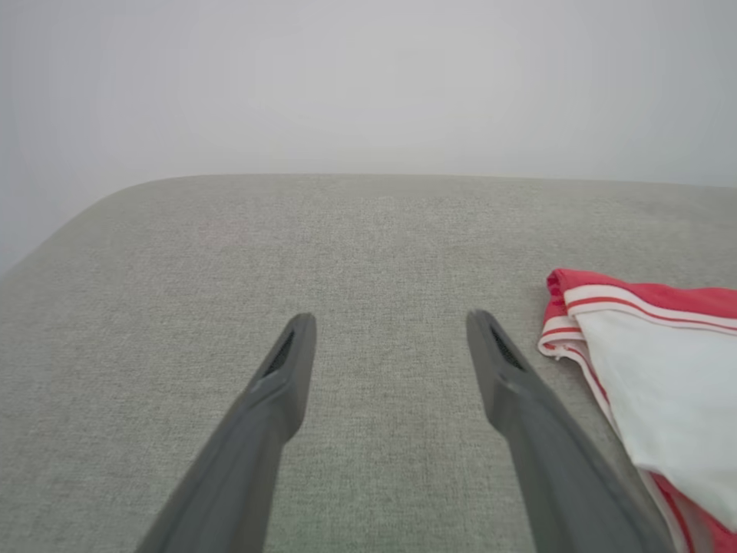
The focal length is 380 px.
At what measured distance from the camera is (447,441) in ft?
0.574

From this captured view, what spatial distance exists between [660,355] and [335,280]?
19.1cm

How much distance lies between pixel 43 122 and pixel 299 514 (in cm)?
69.1

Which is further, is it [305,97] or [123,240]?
[305,97]

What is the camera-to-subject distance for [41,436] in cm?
19.4

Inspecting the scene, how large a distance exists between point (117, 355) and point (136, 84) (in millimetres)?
467

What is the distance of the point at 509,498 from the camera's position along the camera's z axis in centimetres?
15.7

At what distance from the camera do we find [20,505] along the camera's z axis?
0.556ft

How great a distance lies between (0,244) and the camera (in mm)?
721

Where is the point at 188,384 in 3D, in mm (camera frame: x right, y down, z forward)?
(-95, 57, 209)

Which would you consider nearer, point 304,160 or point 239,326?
point 239,326

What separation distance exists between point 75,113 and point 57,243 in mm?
324

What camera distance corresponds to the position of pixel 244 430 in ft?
0.231

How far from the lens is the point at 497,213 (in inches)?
12.90

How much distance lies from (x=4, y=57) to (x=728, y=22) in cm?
98.8

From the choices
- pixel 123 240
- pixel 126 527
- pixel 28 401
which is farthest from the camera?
pixel 123 240

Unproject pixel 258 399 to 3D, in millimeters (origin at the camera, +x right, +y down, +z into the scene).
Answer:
(-21, 24, 76)

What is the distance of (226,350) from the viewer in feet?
0.734

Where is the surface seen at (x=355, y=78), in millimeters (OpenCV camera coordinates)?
(-17, -273, 514)

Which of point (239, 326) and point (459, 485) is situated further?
point (239, 326)

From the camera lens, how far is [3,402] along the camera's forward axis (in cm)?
21.2

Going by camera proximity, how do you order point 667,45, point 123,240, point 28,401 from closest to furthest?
point 28,401
point 123,240
point 667,45

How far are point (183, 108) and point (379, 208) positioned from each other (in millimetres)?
382
